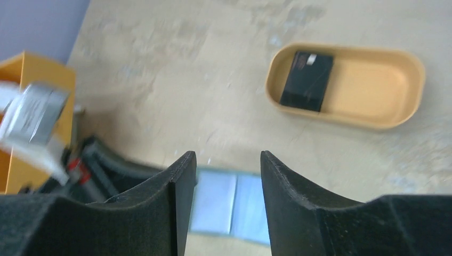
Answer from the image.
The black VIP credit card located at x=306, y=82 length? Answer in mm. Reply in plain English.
My estimate is 82 mm.

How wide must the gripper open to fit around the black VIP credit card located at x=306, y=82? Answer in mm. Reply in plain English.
About 55 mm.

